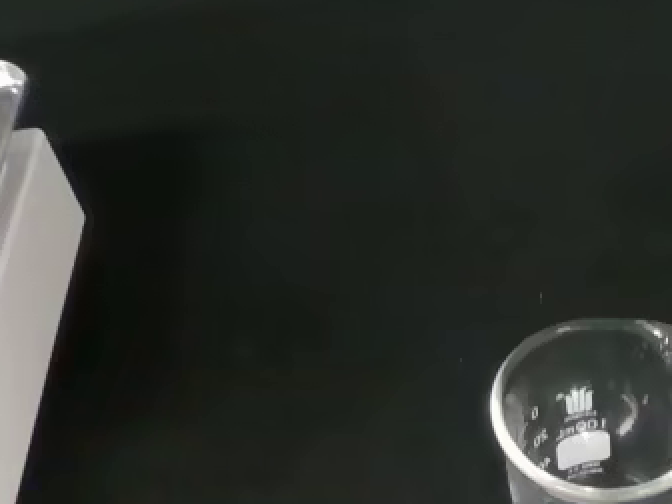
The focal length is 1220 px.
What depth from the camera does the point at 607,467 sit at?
34.7cm

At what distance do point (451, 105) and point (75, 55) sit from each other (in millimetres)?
190

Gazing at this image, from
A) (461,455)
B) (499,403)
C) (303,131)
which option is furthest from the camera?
(303,131)

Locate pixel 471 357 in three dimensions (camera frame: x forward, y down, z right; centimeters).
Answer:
(40.8, 3.5, 4.5)

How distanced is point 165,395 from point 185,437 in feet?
0.068

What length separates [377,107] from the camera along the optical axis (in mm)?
507

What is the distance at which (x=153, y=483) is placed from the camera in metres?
0.397

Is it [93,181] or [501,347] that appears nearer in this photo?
[501,347]

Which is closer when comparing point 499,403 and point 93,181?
point 499,403

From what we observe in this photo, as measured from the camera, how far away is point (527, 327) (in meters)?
0.413

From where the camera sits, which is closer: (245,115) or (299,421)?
(299,421)

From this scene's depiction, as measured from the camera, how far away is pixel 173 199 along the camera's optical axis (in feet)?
1.611

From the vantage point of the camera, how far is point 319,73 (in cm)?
53.1

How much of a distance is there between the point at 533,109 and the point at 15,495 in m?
0.244

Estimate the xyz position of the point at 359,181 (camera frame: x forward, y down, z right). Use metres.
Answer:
(0.478, -0.028, 0.009)

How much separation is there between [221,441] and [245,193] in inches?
4.63

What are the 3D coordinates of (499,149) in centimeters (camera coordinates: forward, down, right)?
(47.6, -4.0, 6.4)

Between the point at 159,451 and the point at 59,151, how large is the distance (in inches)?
6.84

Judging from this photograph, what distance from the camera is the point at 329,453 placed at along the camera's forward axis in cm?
39.3

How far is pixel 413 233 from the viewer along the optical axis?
1.487ft

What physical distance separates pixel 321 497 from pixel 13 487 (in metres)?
0.097

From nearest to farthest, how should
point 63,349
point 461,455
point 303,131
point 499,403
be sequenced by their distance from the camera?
point 499,403 → point 461,455 → point 63,349 → point 303,131

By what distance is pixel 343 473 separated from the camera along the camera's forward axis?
0.386 metres
